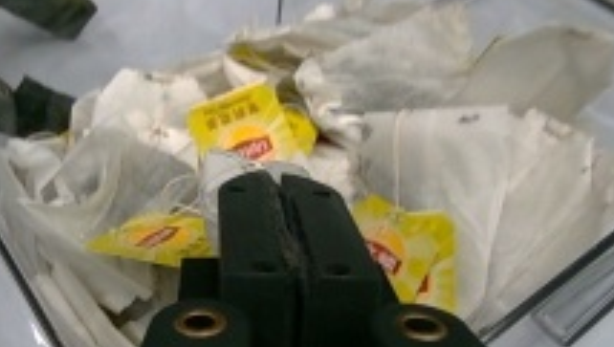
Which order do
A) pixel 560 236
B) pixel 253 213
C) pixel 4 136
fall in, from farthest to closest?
1. pixel 4 136
2. pixel 560 236
3. pixel 253 213

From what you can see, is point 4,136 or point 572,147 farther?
point 4,136

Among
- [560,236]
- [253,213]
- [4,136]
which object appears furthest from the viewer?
[4,136]

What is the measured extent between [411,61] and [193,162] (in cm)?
7.4

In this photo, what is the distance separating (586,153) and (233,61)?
105 mm

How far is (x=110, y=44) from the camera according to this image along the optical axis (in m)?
0.20

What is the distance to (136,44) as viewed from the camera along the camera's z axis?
8.28 inches

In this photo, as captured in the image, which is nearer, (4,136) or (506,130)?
(506,130)

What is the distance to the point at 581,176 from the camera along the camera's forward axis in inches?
6.45

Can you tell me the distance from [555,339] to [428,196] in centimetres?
8.3

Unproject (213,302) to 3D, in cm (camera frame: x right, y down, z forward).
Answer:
(-1.2, 1.6, 7.5)

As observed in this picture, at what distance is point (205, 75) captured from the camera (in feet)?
0.66

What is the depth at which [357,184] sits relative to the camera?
0.18m

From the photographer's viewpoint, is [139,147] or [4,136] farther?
[4,136]

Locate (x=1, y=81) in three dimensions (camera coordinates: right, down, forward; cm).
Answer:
(-9.8, -3.0, 19.0)

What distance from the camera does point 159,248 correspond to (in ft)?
0.47

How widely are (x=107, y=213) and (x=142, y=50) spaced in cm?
7.8

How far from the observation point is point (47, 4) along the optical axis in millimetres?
184

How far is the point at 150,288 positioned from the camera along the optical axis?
0.15 metres

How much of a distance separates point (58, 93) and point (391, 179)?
4.40 inches

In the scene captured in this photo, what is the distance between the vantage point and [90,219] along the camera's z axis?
0.494ft

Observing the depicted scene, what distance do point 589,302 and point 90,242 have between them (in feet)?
0.54

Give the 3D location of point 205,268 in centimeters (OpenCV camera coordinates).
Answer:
(-1.6, 1.5, 9.4)
